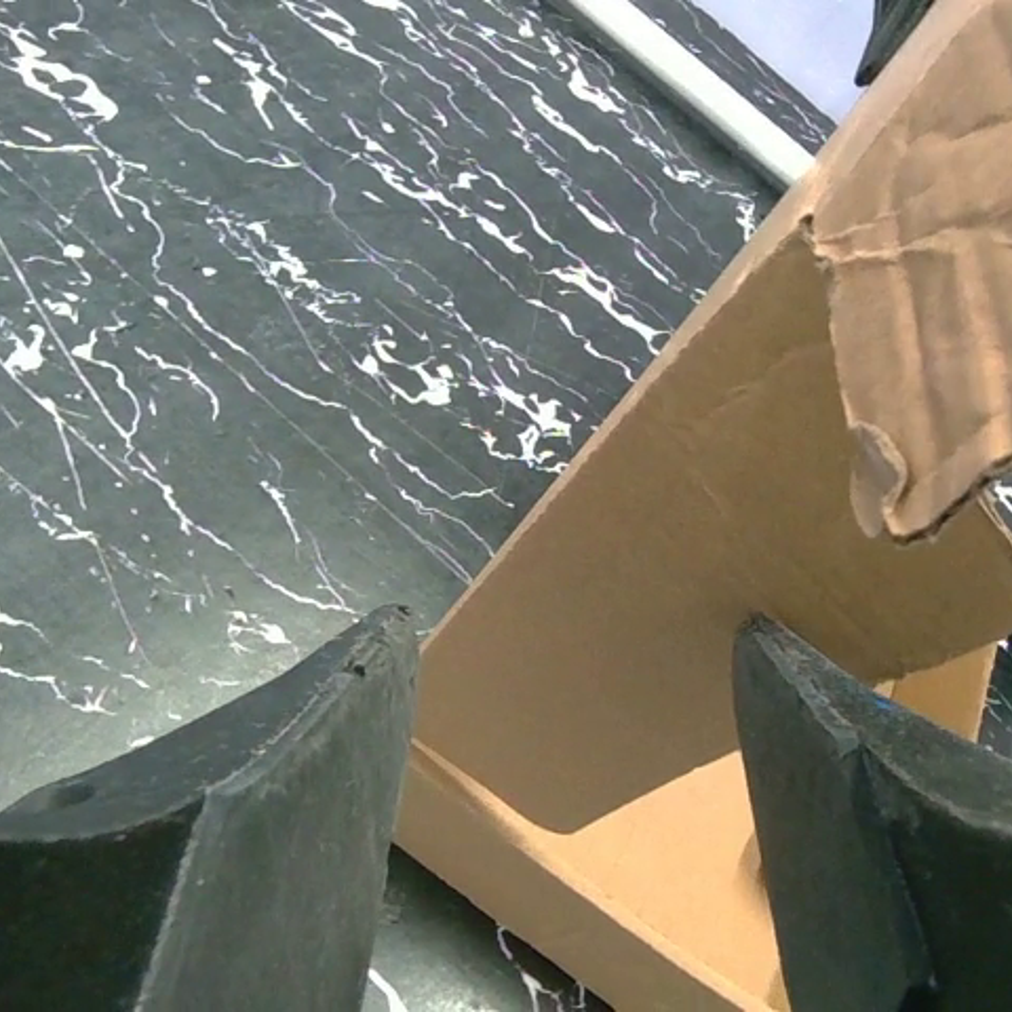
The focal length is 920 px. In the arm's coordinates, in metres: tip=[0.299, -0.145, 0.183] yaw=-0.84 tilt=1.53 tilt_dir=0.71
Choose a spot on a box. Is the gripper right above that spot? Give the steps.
Box: at (935, 296)
Where the gripper would land: (572, 623)
Error right in the picture ≈ 0.003 m
Error up in the picture ≈ -0.003 m
Picture right, in the arm's axes = (cos(yaw), sin(yaw)) = (cos(-0.84), sin(-0.84)) = (0.667, -0.745)
Picture up, in the arm's axes = (-sin(yaw), cos(yaw)) = (0.745, 0.667)
Move = error right × picture right + error up × picture up = 0.003 × (0.667, -0.745) + (-0.003) × (0.745, 0.667) = (0.000, -0.004) m
Goal = tip + move = (0.299, -0.145) + (0.000, -0.004) = (0.299, -0.149) m
Length of the move = √(0.000² + (-0.004)²) = 0.004 m
Lined up (within 0.02 m)? 0.004 < 0.02, so yes
